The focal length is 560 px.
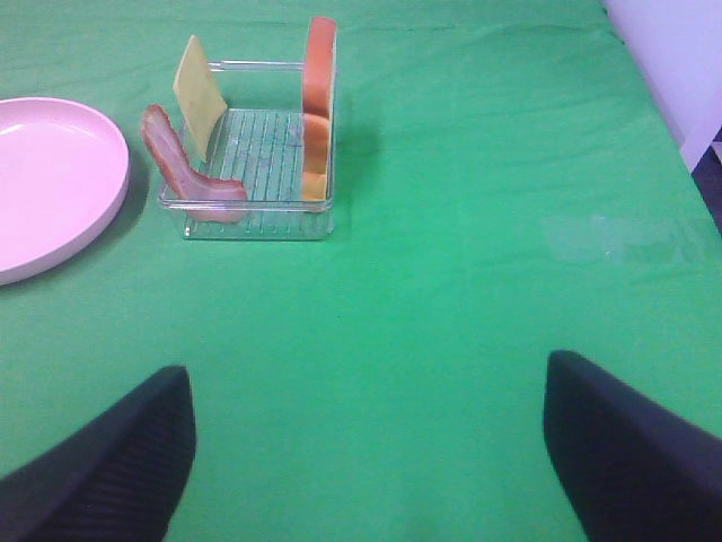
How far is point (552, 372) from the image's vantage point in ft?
0.380

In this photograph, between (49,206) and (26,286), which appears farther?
(49,206)

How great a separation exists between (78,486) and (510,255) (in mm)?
410

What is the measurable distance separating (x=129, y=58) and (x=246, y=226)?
0.289m

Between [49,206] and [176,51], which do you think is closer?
[49,206]

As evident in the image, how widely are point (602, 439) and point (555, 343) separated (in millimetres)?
321

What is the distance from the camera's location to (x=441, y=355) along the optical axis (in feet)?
1.290

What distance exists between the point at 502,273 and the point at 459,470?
15.8 cm

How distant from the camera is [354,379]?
0.380 m

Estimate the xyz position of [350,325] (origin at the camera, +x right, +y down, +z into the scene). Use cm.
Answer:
(-0.8, 5.4, 40.6)

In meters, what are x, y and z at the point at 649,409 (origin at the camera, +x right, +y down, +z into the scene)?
(0.047, 0.026, 0.092)

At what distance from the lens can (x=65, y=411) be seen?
0.360 metres

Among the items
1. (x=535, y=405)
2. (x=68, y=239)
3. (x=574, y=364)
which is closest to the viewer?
(x=574, y=364)

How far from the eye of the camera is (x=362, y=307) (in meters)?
0.416

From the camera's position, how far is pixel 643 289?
43.4 cm

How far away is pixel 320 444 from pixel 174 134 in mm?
261

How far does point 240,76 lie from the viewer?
0.598 m

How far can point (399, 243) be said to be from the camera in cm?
45.8

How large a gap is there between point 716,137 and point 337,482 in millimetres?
480

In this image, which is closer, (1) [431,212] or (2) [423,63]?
(1) [431,212]

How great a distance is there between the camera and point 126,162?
1.536 feet

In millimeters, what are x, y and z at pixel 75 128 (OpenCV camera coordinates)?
(-261, -112, 519)

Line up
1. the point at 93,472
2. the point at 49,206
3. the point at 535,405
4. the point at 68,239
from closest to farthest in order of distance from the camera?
the point at 93,472 < the point at 535,405 < the point at 68,239 < the point at 49,206
